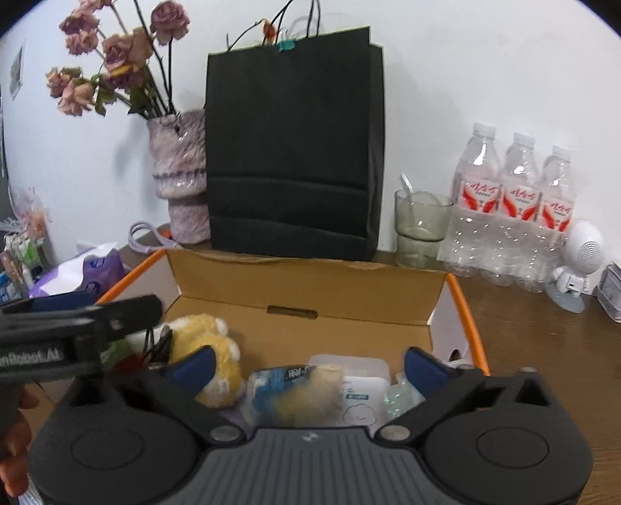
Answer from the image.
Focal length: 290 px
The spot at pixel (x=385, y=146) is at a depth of 39.6 cm.
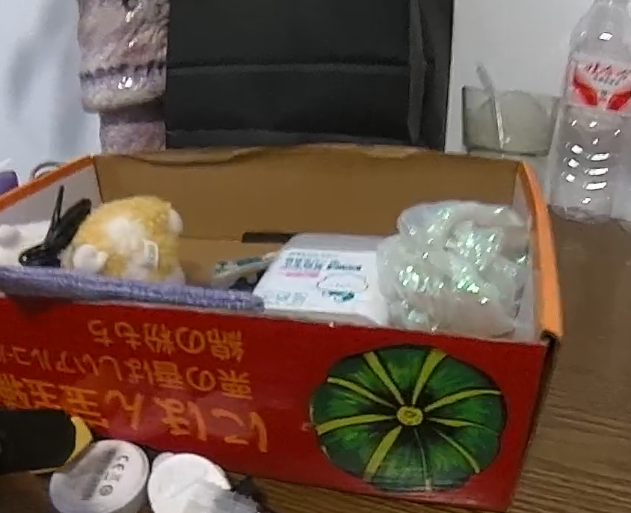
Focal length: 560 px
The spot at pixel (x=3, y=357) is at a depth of 20.5 cm.
